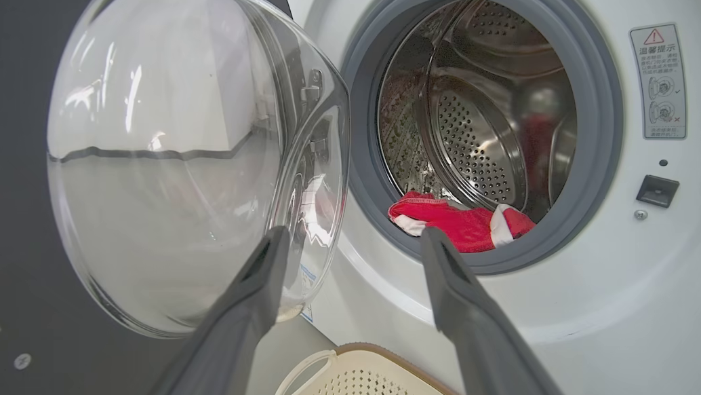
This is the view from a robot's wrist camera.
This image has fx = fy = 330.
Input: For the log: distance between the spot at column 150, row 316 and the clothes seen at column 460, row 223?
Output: Just about 35.4 cm.
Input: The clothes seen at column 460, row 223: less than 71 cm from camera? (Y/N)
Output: Y.
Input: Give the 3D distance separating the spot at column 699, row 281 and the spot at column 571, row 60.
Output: I get 18.4 cm.
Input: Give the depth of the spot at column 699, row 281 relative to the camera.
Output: Depth: 22.9 cm.
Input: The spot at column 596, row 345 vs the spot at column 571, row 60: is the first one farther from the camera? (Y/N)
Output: Y.
